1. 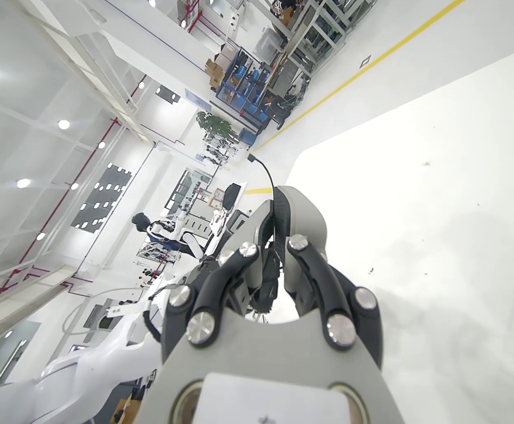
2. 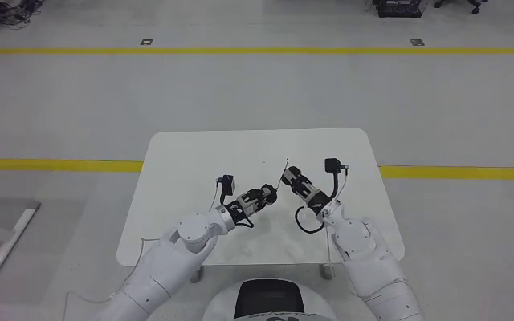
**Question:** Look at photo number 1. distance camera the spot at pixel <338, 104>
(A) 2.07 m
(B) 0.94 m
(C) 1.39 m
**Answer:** A

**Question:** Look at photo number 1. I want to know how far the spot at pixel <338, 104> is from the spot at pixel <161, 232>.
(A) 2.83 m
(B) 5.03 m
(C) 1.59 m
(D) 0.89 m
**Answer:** A

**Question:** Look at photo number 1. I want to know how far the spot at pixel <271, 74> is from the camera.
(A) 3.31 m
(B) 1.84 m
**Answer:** A

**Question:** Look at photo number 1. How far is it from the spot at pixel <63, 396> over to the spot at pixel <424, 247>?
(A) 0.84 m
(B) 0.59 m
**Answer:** B

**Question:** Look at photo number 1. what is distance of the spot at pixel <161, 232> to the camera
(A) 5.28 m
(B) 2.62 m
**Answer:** B

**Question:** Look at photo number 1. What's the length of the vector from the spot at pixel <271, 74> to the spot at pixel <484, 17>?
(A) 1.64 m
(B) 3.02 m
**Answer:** B

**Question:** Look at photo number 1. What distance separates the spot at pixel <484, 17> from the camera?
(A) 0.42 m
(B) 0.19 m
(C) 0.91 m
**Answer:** C

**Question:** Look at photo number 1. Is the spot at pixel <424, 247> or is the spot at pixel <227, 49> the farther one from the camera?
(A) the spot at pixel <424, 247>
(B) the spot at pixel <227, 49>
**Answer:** B

